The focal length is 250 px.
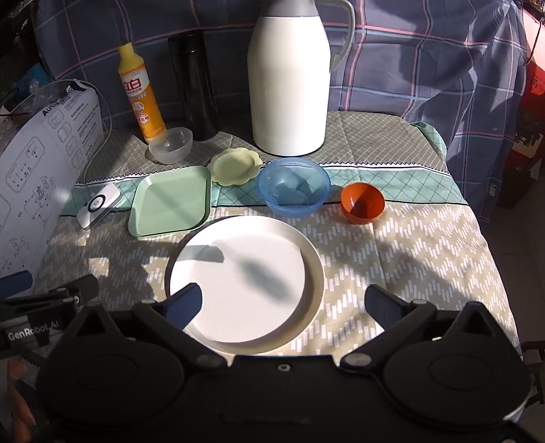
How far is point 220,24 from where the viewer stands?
0.362 metres

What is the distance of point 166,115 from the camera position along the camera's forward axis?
1.762ft

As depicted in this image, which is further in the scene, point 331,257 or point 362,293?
point 331,257

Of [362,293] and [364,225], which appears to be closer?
[362,293]

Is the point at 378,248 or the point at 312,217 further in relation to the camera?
the point at 312,217

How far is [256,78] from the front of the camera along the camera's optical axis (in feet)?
1.198

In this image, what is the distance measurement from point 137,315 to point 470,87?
0.779 meters

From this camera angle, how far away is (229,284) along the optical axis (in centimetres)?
31.1

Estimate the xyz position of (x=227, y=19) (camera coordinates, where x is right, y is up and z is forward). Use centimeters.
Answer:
(-10.3, 38.3, 35.3)

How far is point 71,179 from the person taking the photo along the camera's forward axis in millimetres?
418

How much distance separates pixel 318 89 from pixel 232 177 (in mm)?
209

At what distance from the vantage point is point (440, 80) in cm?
44.8

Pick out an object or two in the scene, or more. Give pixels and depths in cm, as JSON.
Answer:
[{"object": "large white round plate", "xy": [243, 277], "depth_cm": 31.7}, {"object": "small yellow flower-shaped dish", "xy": [234, 167], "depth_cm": 44.1}, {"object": "cloth-covered table", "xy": [426, 259], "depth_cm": 32.4}, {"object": "green square plate", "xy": [171, 201], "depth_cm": 39.6}, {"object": "blue bowl", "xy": [295, 191], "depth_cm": 40.8}, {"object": "orange bowl", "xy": [363, 202], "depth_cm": 37.7}]

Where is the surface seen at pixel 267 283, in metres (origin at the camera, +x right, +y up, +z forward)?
(-0.019, -0.074, 0.312)

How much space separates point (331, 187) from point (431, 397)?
385 mm

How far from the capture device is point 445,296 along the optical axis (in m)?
0.288

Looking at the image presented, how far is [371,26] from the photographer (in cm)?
36.5

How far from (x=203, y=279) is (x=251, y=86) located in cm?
32.3
